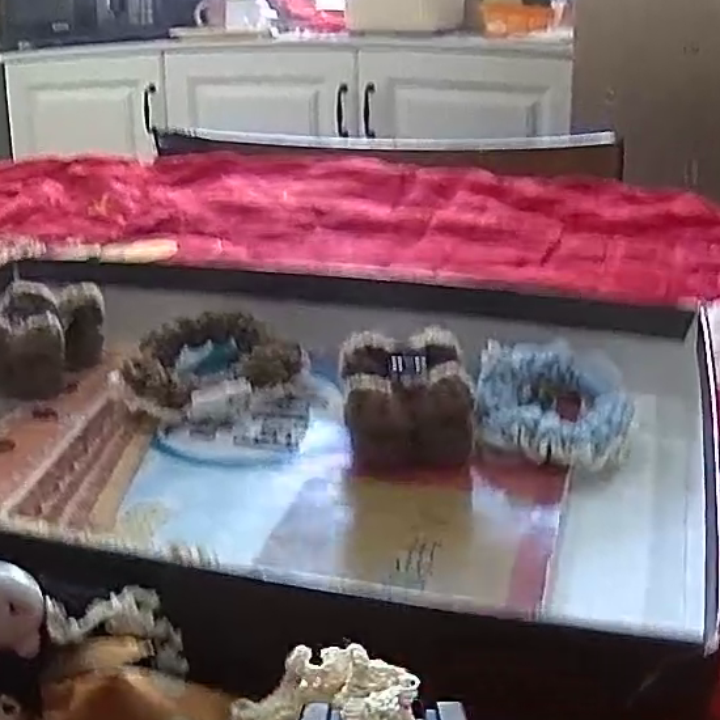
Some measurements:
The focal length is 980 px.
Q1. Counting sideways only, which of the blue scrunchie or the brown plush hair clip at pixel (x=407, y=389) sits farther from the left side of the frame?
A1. the blue scrunchie

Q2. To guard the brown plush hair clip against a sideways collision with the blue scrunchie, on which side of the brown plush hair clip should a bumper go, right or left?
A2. right

